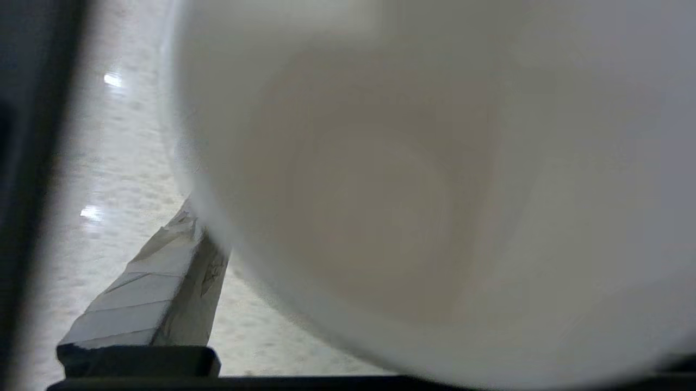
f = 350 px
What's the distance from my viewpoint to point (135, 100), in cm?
About 15.8 cm.

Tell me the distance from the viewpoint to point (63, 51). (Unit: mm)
About 156 mm.

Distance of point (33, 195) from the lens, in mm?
About 137 mm.

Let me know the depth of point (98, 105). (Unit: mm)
About 156 mm.

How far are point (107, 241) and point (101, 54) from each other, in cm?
About 9.3 cm.

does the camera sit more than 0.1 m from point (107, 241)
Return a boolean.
True

